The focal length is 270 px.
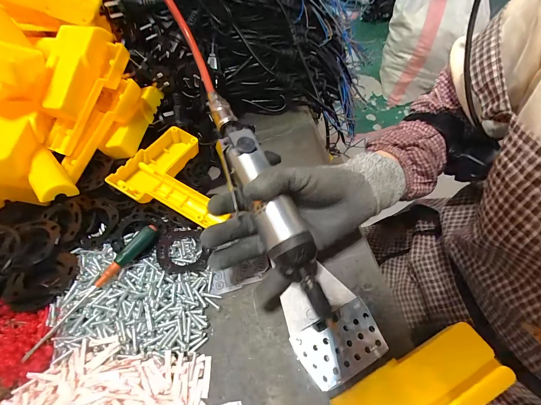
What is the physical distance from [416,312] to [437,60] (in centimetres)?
148.9

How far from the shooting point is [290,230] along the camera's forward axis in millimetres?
225

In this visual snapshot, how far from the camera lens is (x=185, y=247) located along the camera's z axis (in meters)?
0.31

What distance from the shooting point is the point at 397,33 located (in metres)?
1.32

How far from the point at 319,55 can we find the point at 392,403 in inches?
18.60

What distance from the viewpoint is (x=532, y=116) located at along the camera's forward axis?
19.8 cm

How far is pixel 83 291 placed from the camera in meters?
0.27

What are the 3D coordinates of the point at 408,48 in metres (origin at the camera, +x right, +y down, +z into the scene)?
(0.671, -0.753, 1.311)

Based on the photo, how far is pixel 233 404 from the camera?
0.23m

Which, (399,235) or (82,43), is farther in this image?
(399,235)

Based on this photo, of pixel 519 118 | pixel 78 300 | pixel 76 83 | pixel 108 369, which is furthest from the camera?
pixel 76 83

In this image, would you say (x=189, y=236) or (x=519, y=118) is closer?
(x=519, y=118)

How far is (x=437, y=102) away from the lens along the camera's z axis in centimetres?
32.6

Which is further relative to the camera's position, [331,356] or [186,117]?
[186,117]

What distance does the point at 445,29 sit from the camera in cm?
125.9

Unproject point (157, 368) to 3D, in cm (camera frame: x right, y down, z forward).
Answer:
(-10.1, 14.8, 24.1)

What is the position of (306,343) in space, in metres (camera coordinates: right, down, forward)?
(0.030, 0.117, 0.224)

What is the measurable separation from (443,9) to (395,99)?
0.42 m

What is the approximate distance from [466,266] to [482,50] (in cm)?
21.6

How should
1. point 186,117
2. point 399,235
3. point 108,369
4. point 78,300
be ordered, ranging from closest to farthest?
1. point 108,369
2. point 78,300
3. point 186,117
4. point 399,235

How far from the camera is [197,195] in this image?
32.6 centimetres

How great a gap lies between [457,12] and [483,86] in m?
1.41

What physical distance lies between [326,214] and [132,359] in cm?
21.9
